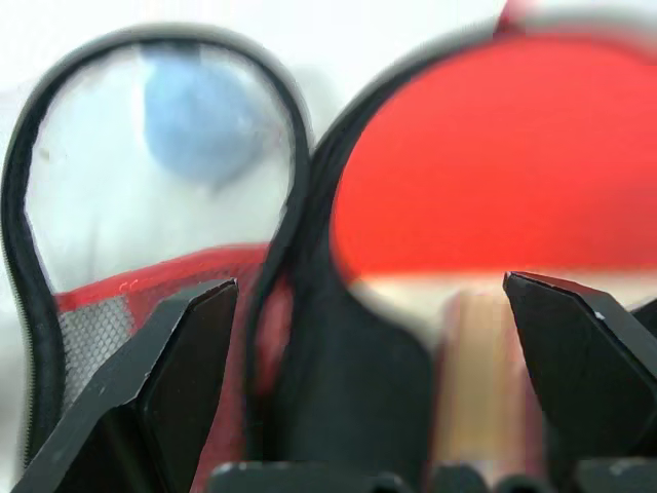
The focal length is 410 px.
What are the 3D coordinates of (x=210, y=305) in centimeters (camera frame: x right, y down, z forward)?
(-2.3, 1.2, 8.4)

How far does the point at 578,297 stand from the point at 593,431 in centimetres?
2.4

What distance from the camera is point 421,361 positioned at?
0.531 feet

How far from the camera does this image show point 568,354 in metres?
0.08

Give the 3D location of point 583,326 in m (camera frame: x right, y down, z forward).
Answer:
(0.048, 0.015, 0.073)

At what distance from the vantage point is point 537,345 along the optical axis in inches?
3.48

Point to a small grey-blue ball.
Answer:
(200, 108)

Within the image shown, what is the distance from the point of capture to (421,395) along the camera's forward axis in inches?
6.16

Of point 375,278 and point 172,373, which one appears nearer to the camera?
point 172,373

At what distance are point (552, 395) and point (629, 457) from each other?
0.74 inches

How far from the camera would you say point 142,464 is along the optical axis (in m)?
0.06

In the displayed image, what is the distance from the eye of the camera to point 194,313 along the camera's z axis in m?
0.08

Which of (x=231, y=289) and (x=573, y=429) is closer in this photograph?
(x=573, y=429)

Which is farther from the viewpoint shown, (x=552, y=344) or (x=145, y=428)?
(x=552, y=344)

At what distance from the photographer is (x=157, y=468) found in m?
0.06

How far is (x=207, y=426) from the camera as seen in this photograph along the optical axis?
0.263 ft

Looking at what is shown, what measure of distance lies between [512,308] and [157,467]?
8.4 cm
